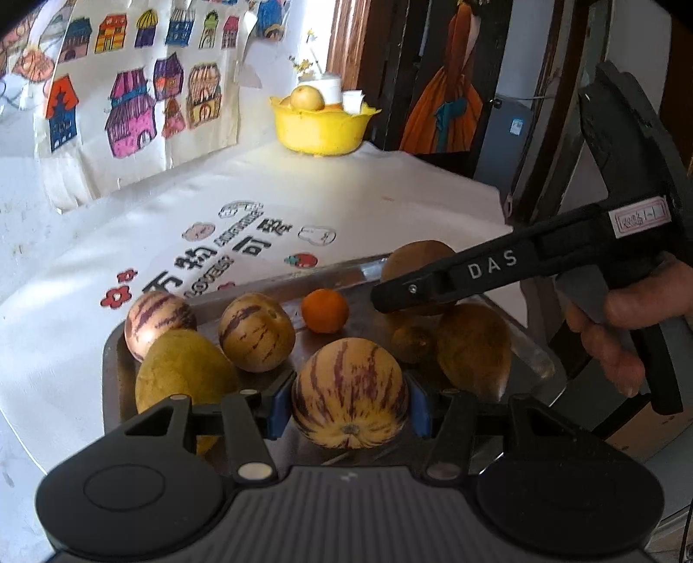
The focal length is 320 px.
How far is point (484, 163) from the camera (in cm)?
171.5
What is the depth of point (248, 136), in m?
0.542
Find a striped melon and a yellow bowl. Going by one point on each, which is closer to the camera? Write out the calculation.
Striped melon: at (350, 396), depth ~ 11.8 cm
Yellow bowl: at (328, 131), depth ~ 50.6 cm
Comparison: 11.8 < 50.6
Closer: striped melon
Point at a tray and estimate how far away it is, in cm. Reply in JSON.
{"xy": [537, 374], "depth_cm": 21.5}
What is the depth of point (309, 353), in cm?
22.1
